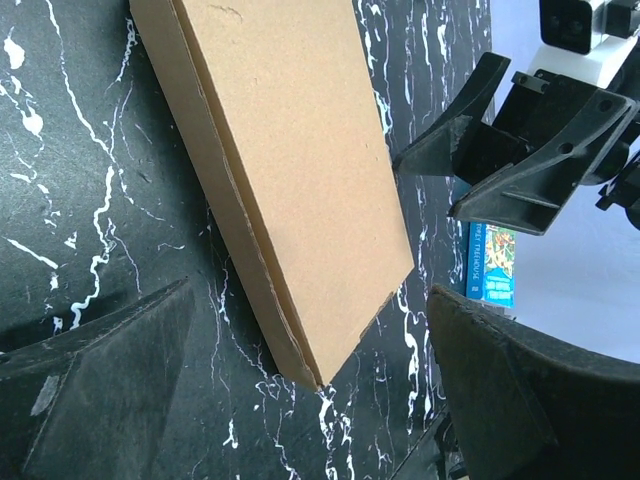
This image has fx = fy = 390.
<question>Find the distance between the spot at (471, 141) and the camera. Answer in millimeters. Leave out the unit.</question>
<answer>324</answer>
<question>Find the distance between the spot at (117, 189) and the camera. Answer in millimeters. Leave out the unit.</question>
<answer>154</answer>
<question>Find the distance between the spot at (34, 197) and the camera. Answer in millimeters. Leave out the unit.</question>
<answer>132</answer>
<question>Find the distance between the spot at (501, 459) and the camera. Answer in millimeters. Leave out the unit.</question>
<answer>89</answer>
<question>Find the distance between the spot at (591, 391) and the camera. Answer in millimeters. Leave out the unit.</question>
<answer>61</answer>
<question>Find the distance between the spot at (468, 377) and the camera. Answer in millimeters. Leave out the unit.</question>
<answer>108</answer>
